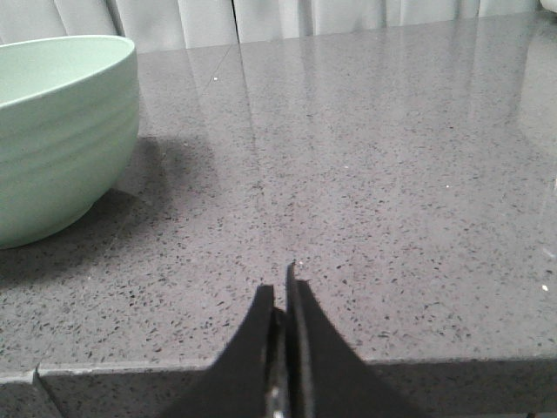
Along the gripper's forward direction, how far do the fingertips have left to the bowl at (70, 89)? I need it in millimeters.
113 mm

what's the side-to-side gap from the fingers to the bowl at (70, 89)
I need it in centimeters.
left: 10 cm

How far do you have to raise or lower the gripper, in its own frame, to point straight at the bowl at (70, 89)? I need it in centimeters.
up: 5 cm

